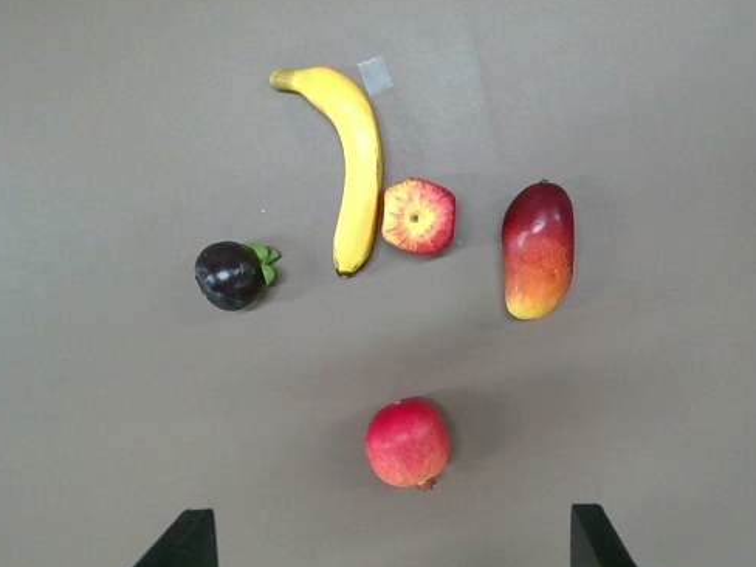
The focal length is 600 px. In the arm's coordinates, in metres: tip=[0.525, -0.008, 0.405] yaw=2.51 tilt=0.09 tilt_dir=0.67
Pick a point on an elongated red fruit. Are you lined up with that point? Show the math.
Elongated red fruit: at (539, 223)
Going straight down, the gripper lands at: (434, 284)
Offset right in the picture ≈ 0.092 m
Offset up in the picture ≈ 0.060 m
Picture right, in the arm's axes = (cos(yaw), sin(yaw)) = (cos(2.51), sin(2.51)) = (-0.807, 0.590)
Picture up, in the arm's axes = (-sin(yaw), cos(yaw)) = (-0.590, -0.807)
Move = offset right · picture right + offset up · picture up = 0.092 · (-0.807, 0.590) + 0.060 · (-0.590, -0.807) = (-0.110, 0.006) m
Target = tip + move = (0.525, -0.008) + (-0.110, 0.006) = (0.415, -0.002) m
Distance to move = √((-0.110)² + 0.006²) = 0.110 m
Lined up (within 0.02 m)? 0.110 ≥ 0.02, so no
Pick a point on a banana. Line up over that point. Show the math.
Banana: at (332, 92)
Going straight down, the gripper lands at: (434, 284)
Offset right in the picture ≈ -0.085 m
Offset up in the picture ≈ 0.174 m
Picture right, in the arm's axes = (cos(yaw), sin(yaw)) = (cos(2.51), sin(2.51)) = (-0.807, 0.590)
Picture up, in the arm's axes = (-sin(yaw), cos(yaw)) = (-0.590, -0.807)
Move = offset right · picture right + offset up · picture up = -0.085 · (-0.807, 0.590) + 0.174 · (-0.590, -0.807) = (-0.034, -0.191) m
Target = tip + move = (0.525, -0.008) + (-0.034, -0.191) = (0.491, -0.199) m
Distance to move = √((-0.034)² + (-0.191)²) = 0.194 m
Lined up already (within 0.02 m)? 0.194 ≥ 0.02, so no
